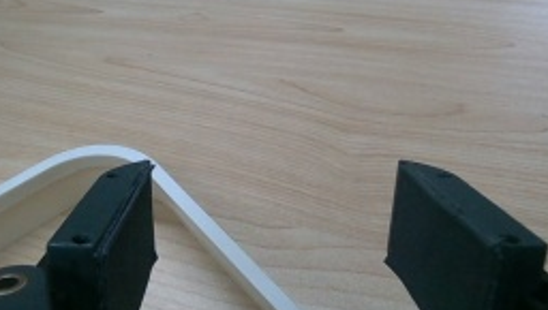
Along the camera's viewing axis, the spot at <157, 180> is 7.4 inches out.
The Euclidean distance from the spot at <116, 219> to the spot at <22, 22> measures 12.7 inches.
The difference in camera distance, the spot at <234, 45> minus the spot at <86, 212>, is 8.7 inches.
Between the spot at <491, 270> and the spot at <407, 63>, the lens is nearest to the spot at <491, 270>.
